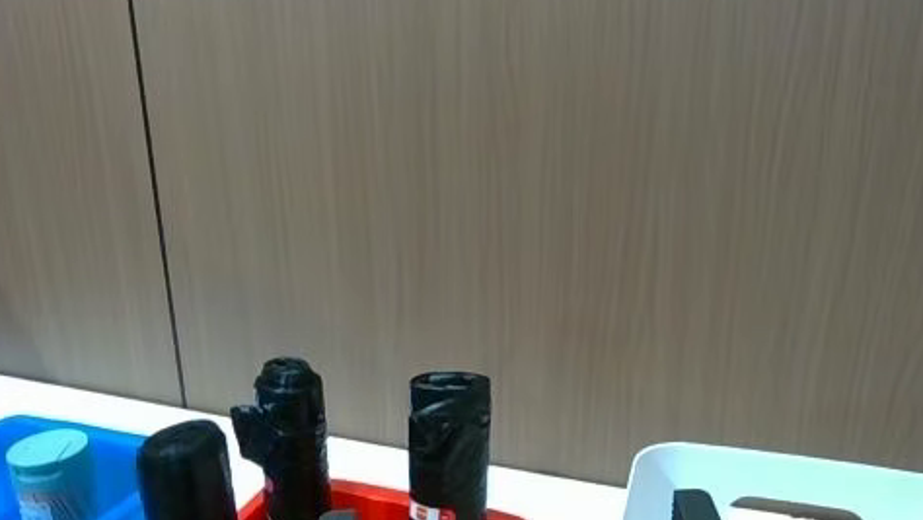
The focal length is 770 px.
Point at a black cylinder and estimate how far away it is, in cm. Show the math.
Position in the image: (448, 427)
Opposite edges: (409, 514), (483, 514)
Size in the image = 483 - 409 = 74 px
Physical size ≈ 4.2 cm
Distance from the camera = focal length · physical size / size in the image = 770 · 4.2 / 74 = 43.7 cm
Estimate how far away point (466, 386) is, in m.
0.419
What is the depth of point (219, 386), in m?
0.723
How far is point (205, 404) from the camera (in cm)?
73.4
